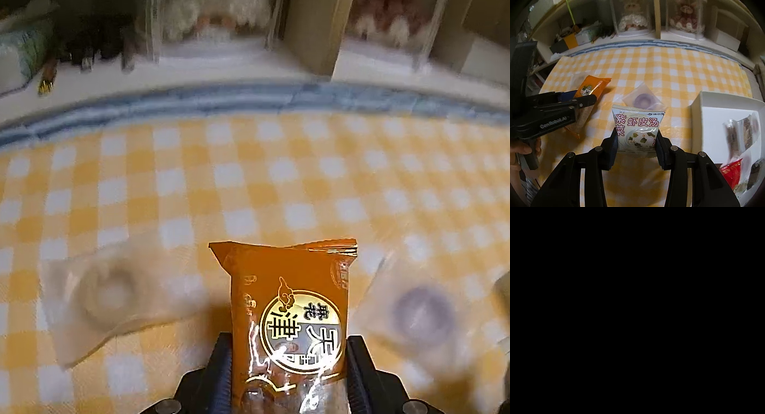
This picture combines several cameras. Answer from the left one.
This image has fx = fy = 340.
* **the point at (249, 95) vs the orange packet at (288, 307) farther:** point at (249, 95)
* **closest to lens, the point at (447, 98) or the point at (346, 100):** point at (346, 100)
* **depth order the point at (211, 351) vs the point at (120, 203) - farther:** point at (120, 203)
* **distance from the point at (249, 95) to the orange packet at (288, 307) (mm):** 177
